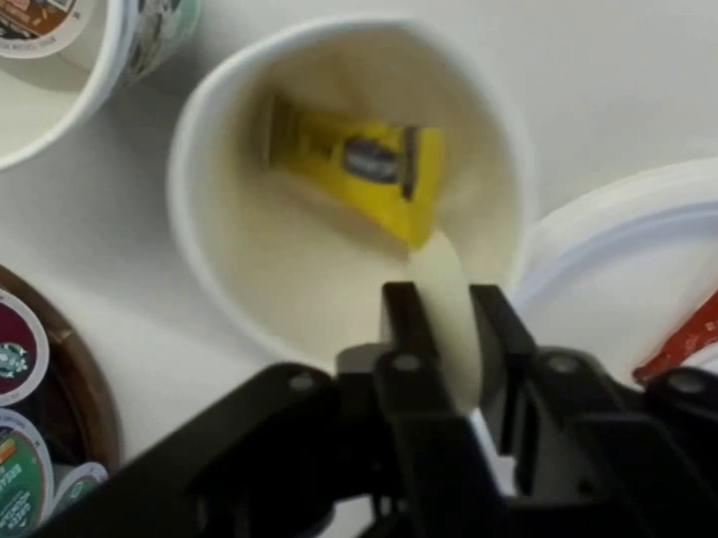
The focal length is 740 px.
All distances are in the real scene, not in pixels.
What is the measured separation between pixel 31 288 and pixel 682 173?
25.7cm

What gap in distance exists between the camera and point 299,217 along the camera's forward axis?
0.21 m

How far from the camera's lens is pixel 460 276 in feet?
0.53

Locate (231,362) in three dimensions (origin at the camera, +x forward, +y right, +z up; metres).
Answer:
(0.314, -0.055, -0.040)

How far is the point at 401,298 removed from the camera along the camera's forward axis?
16.0 cm

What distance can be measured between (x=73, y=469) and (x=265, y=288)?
0.451ft

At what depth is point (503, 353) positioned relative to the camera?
0.458ft

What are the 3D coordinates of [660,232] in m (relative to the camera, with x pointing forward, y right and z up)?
(0.277, 0.109, 0.013)

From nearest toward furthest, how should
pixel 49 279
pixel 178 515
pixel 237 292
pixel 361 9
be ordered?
pixel 178 515 → pixel 237 292 → pixel 361 9 → pixel 49 279

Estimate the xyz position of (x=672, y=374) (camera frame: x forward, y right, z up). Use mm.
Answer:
(128, 52, -18)

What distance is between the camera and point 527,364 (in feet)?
0.43

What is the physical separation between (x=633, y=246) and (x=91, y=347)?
0.738 ft

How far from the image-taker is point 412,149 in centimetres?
16.8

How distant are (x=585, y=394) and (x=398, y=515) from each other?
0.143 ft

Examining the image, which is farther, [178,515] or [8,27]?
[8,27]

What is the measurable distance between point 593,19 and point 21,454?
252 mm

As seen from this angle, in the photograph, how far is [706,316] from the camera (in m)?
0.29

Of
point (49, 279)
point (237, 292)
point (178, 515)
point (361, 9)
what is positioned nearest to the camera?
point (178, 515)

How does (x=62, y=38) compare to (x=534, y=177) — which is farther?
(x=534, y=177)

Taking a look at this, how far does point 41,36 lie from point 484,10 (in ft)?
0.49

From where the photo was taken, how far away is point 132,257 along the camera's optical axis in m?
0.30

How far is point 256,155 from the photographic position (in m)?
0.21

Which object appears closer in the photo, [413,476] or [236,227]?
[413,476]
